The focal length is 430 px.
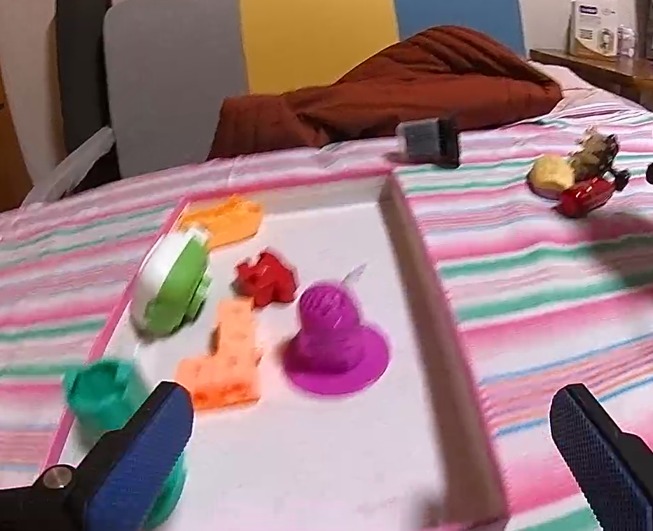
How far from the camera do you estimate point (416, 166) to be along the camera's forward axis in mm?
437

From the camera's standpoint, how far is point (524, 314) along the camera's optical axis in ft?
0.751

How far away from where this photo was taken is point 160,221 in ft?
1.339

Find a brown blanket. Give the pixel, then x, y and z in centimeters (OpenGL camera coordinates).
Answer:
(389, 97), at (7.9, 21.9, -52.9)

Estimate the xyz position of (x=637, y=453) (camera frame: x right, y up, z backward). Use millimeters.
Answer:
(63, -40, -66)

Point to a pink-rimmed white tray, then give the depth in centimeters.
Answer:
(431,301), 23.0 centimeters

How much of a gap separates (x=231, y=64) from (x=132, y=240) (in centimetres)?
72.3

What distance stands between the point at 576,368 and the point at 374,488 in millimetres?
118

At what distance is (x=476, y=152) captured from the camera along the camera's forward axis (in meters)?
0.463

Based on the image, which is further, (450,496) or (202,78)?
(202,78)

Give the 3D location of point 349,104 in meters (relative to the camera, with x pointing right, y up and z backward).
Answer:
(0.028, 0.211, -0.540)

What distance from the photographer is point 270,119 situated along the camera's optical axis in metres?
0.535

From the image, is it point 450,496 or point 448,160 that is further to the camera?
point 448,160

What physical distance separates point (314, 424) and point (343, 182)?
0.727ft

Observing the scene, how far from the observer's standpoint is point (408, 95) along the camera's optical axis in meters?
0.522

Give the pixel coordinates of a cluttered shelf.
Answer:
(641, 69)

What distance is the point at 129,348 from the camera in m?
0.240

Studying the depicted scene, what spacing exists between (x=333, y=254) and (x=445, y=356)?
0.422 feet

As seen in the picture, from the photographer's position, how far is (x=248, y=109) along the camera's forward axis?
1.723 ft

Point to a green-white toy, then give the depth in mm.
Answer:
[170, 283], 231 mm
